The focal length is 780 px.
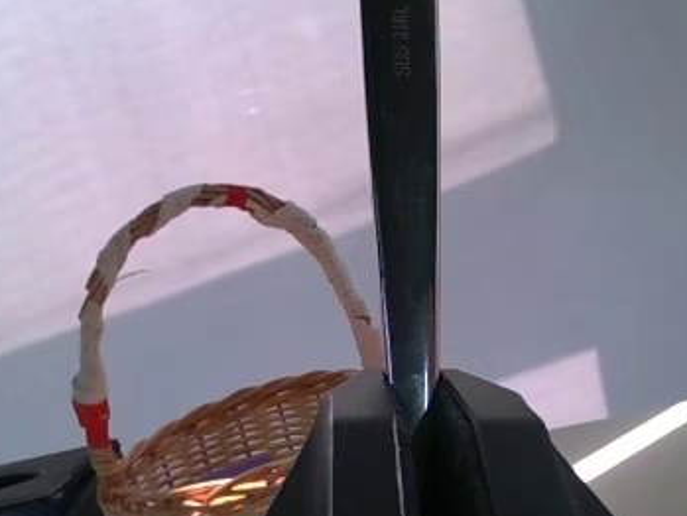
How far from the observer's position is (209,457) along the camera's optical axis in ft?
1.780

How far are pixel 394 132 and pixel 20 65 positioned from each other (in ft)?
2.552

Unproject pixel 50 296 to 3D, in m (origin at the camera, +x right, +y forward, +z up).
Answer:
(-0.315, 0.817, -0.041)

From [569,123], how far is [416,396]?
0.712m

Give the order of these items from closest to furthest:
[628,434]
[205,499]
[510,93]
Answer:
[205,499], [628,434], [510,93]

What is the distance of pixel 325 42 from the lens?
2.484 ft

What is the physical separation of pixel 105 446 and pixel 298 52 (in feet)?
1.476

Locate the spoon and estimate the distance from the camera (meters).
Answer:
[402,146], 0.091 meters

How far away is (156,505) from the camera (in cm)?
40.0

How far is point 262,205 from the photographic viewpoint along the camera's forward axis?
0.465 m

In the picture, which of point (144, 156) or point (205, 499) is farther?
point (144, 156)

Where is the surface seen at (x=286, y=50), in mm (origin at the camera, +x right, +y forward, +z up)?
(-55, 760, 195)

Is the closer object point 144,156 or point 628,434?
point 628,434

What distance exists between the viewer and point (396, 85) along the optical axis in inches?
3.55

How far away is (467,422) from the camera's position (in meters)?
0.080

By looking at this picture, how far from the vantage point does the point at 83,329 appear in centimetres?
43.2

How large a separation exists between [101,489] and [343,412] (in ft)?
1.330

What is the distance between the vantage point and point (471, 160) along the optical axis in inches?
30.27
